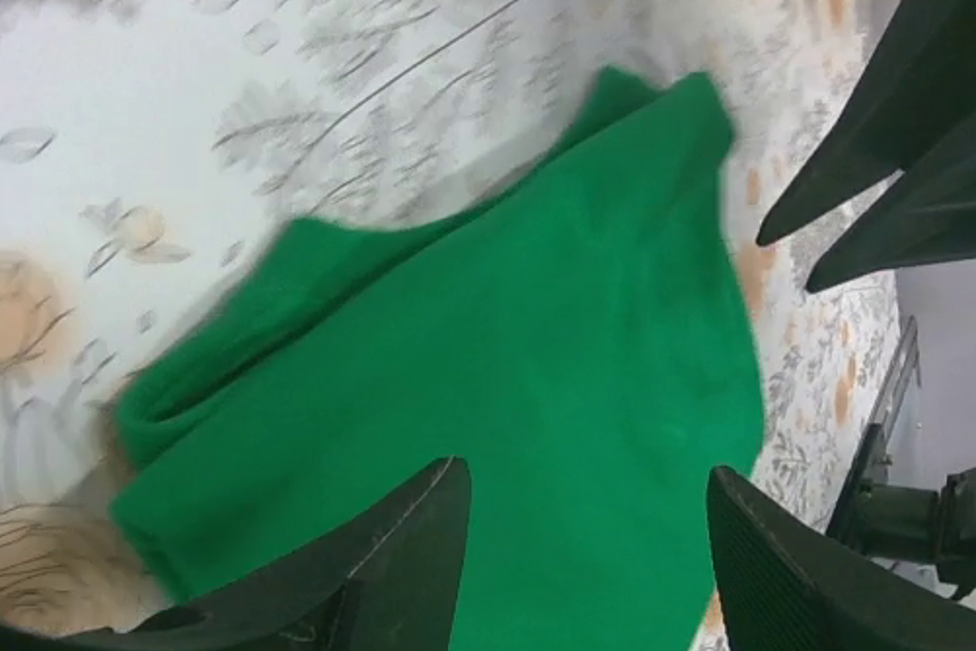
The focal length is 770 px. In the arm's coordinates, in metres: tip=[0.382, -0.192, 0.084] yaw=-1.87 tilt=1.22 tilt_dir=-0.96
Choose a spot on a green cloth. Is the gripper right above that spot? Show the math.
Green cloth: pixel (550, 336)
Where the gripper would land: (362, 453)
Error right in the picture ≈ 0.070 m
Error up in the picture ≈ 0.029 m
Picture right, in the arm's axes = (cos(yaw), sin(yaw)) = (cos(-1.87), sin(-1.87)) = (-0.295, -0.956)
Picture up, in the arm's axes = (-sin(yaw), cos(yaw)) = (0.956, -0.295)
Move = error right × picture right + error up × picture up = 0.070 × (-0.295, -0.956) + 0.029 × (0.956, -0.295) = (0.007, -0.075) m
Target = tip + move = (0.382, -0.192) + (0.007, -0.075) = (0.389, -0.267) m
Distance to move = √(0.007² + (-0.075)²) = 0.075 m
Lined up (within 0.02 m)? 0.075 ≥ 0.02, so no
